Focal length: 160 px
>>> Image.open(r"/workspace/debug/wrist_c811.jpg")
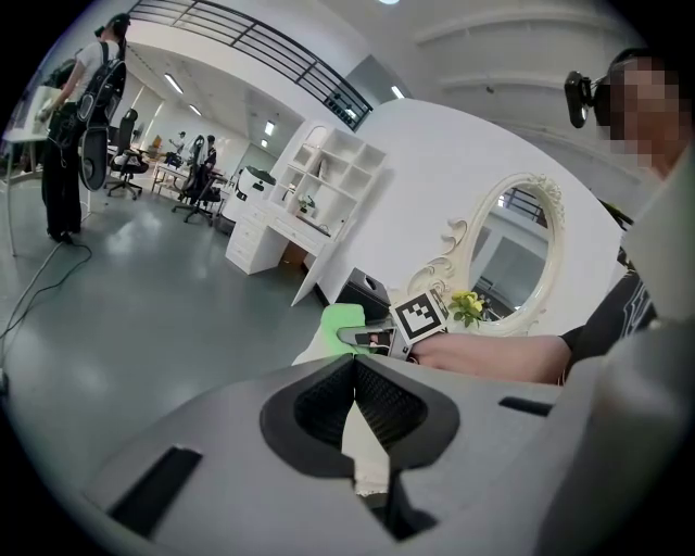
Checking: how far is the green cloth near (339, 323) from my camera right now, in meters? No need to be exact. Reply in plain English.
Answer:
The scene depth at the green cloth near (339, 323) is 0.3 m.
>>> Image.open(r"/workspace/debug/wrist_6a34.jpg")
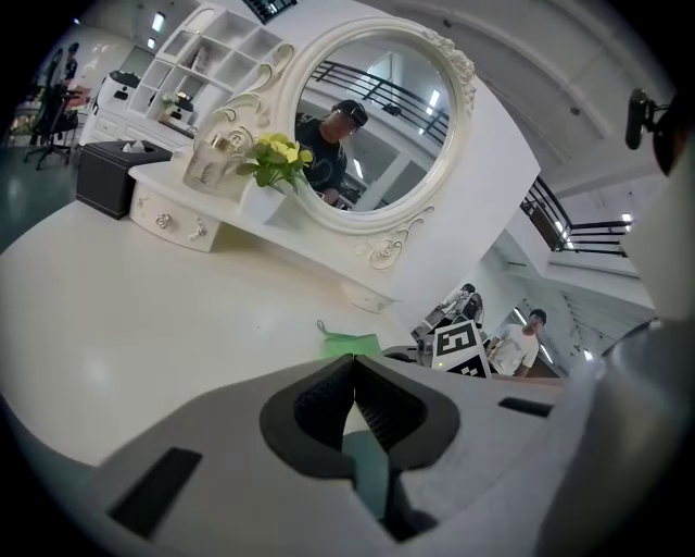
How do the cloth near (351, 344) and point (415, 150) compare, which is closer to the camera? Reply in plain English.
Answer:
Of the cloth near (351, 344) and point (415, 150), the shallower in depth is the cloth near (351, 344).
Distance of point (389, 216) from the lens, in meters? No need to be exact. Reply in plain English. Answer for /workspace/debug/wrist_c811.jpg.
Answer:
The camera's distance to point (389, 216) comes out to 1.7 m.
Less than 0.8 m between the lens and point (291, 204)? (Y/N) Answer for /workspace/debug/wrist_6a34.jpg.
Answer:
Y.
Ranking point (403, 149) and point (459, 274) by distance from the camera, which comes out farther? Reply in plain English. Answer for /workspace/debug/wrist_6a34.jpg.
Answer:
Comparing how far point (403, 149) and point (459, 274) are from the camera, the farther is point (403, 149).
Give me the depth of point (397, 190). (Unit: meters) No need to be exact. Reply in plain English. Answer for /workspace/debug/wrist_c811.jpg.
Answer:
The picture puts point (397, 190) at a depth of 1.7 m.
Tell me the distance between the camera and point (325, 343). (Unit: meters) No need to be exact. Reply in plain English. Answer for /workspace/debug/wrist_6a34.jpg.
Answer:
Seen from the camera, point (325, 343) lies at a depth of 0.3 m.
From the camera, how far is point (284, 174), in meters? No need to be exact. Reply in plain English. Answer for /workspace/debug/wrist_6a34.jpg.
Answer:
Seen from the camera, point (284, 174) lies at a depth of 0.2 m.
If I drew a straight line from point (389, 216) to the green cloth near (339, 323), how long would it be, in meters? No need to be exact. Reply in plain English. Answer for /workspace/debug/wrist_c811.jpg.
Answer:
Point (389, 216) and the green cloth near (339, 323) are 1.6 m apart.
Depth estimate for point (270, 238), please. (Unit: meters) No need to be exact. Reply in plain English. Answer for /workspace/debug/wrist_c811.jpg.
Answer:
In camera coordinates, point (270, 238) has a depth of 1.6 m.
